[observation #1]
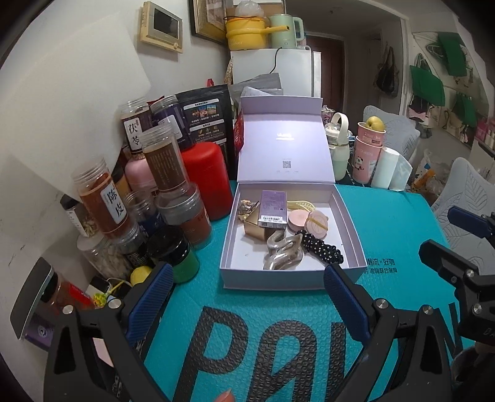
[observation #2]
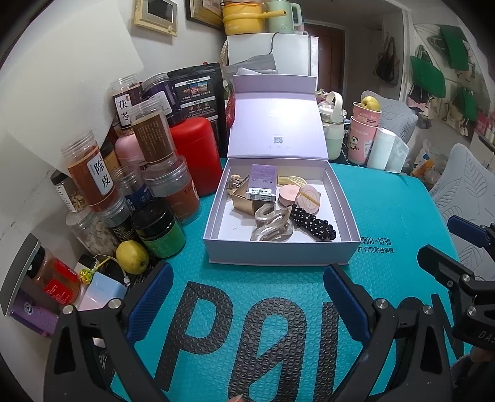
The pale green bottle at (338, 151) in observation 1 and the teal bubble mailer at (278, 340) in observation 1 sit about 0.449m from each other.
